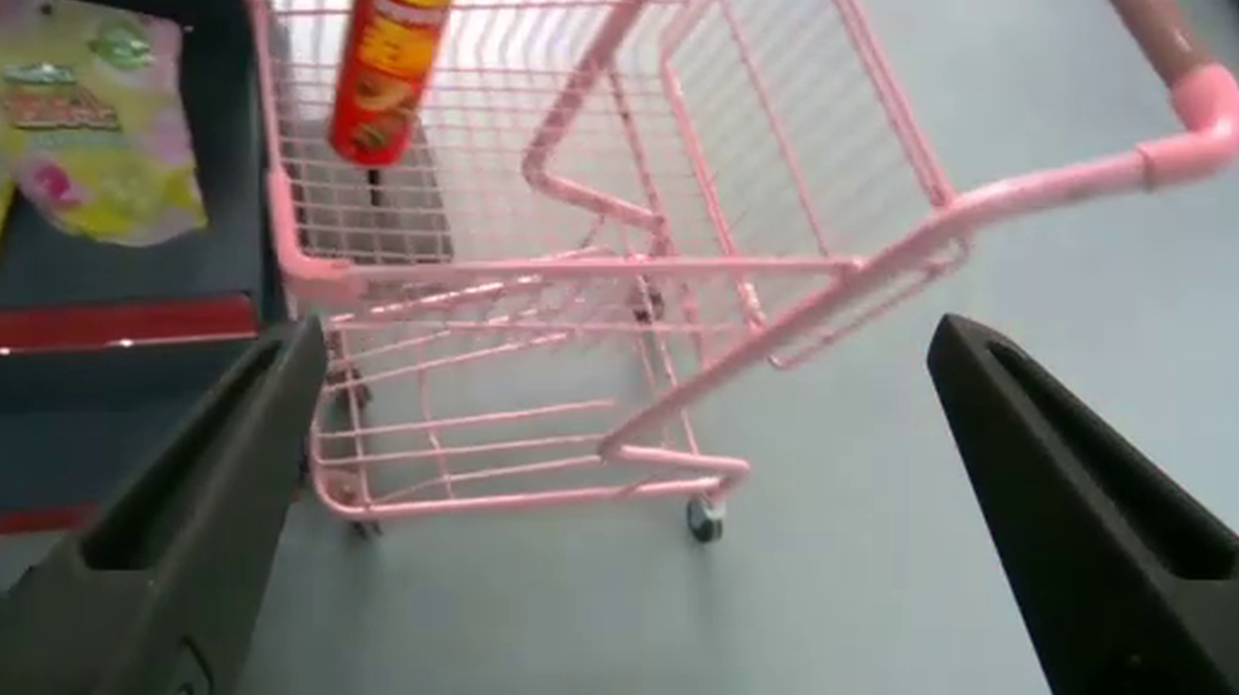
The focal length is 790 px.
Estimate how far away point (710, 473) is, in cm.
112.7
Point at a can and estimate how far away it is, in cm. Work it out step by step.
Position in the image: (399, 49)
Endpoints: (348, 38), (435, 55)
Size in pixels = √((435 − 348)² + (55 − 38)²) = 89 px
Real size ≈ 6.0 cm
Depth = focal length × real size ÷ size in pixels = 790 × 6.0 ÷ 89 = 53.3 cm
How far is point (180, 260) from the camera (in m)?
0.680
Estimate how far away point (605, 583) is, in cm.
116.2
